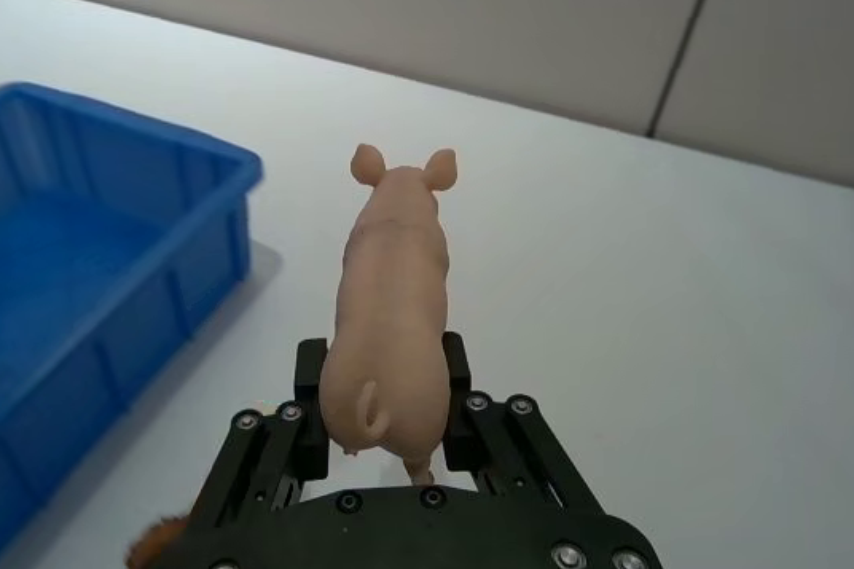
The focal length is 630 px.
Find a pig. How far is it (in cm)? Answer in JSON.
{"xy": [391, 292], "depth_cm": 15.8}
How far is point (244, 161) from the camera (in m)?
0.319
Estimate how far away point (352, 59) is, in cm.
57.7
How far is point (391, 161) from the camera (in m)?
0.450
